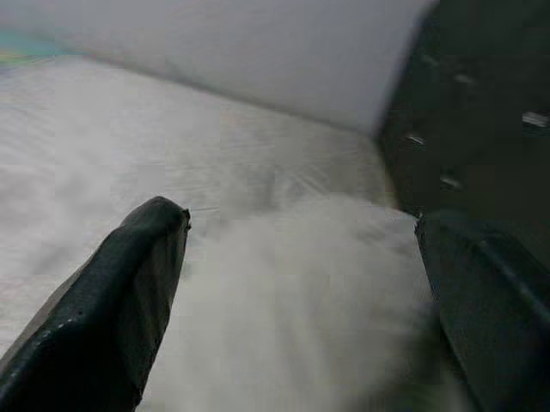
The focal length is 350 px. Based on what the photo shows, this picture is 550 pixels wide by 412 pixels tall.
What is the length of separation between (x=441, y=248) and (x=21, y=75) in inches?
55.27

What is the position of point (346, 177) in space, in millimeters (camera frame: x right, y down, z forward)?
(211, -77, 1045)

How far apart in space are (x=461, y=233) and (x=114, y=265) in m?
0.07

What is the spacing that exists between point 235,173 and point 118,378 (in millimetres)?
859

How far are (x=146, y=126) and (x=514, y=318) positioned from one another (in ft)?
3.52

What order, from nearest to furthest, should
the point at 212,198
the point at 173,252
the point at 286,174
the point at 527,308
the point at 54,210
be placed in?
the point at 527,308 → the point at 173,252 → the point at 54,210 → the point at 212,198 → the point at 286,174

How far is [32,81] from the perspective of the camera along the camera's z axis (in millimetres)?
1101

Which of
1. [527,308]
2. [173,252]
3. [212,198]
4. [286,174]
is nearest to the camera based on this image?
[527,308]

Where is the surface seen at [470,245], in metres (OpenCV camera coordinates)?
(0.042, 0.009, 0.076)

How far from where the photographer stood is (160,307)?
8.3 centimetres

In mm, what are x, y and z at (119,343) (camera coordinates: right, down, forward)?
(-28, 25, 62)

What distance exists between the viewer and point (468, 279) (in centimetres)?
7.8

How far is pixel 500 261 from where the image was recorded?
0.225 feet

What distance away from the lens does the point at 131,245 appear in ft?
0.23

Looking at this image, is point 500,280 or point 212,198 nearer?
point 500,280

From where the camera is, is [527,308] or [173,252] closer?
[527,308]

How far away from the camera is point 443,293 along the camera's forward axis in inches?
3.59

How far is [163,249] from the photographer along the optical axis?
0.08 metres

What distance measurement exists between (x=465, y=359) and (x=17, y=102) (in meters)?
1.21

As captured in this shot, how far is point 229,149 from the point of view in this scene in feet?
3.33

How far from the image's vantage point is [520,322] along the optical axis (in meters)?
0.06

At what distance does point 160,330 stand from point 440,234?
0.07 m

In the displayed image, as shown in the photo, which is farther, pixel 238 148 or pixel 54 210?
pixel 238 148
